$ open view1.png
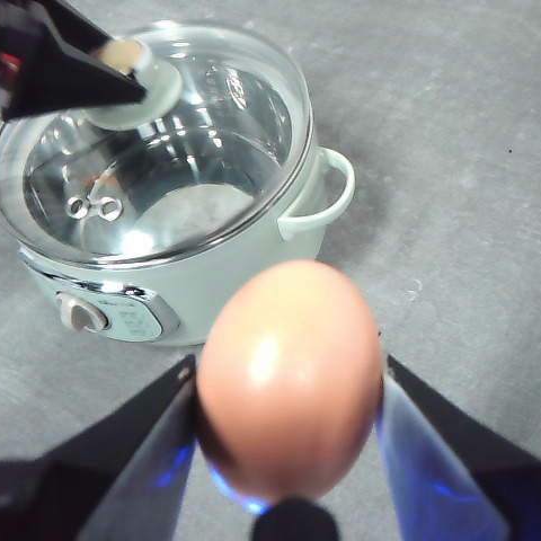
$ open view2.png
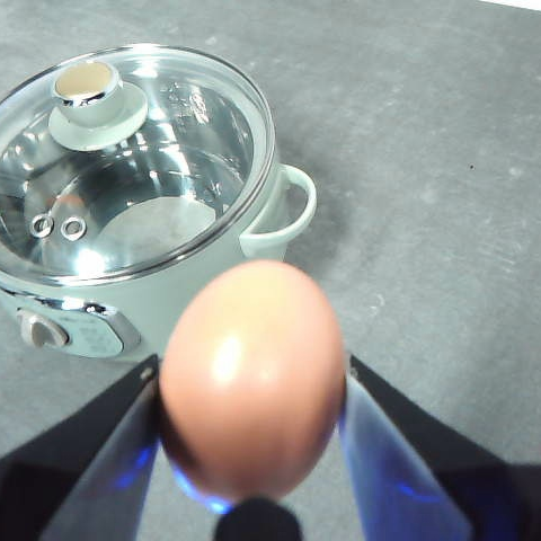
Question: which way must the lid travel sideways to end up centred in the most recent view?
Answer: Right.

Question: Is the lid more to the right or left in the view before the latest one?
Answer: Left.

